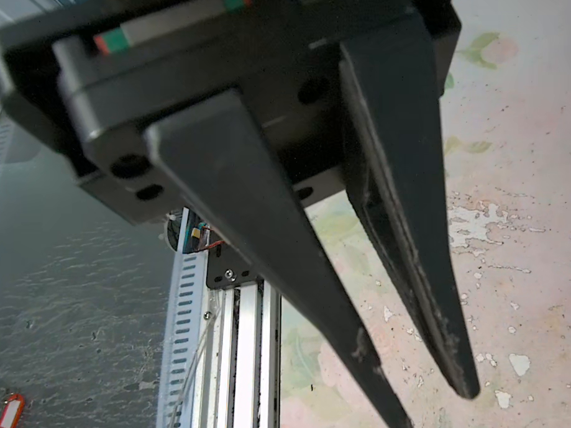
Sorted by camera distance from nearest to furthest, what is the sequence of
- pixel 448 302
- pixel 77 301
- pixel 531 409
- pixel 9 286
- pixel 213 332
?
pixel 448 302 < pixel 531 409 < pixel 213 332 < pixel 77 301 < pixel 9 286

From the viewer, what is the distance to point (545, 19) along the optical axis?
0.505m

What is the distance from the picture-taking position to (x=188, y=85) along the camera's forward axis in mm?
93

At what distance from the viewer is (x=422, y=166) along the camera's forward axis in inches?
3.44

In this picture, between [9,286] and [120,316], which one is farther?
[9,286]

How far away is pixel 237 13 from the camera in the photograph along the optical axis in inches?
3.84

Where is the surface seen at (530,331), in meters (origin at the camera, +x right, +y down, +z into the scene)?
(0.230, 0.102, 0.346)

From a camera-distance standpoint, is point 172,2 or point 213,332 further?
point 213,332

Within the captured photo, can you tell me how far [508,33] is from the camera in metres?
0.520

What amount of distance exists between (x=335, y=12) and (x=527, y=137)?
436 millimetres

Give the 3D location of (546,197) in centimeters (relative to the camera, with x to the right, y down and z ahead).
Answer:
(27.4, -2.0, 39.8)

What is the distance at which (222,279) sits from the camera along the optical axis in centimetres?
53.2

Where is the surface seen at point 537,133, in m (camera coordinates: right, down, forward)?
(0.283, -0.090, 0.438)

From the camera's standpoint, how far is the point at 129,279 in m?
0.603

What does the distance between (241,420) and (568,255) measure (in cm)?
37.4

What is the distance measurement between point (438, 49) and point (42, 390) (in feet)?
2.036

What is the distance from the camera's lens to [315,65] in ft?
0.317

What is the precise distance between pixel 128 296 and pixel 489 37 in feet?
1.809

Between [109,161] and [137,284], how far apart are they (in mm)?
525

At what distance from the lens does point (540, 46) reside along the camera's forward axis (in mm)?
490

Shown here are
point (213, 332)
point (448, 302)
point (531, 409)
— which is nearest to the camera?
point (448, 302)

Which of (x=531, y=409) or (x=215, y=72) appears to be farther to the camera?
(x=531, y=409)

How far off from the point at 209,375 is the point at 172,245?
0.175 meters
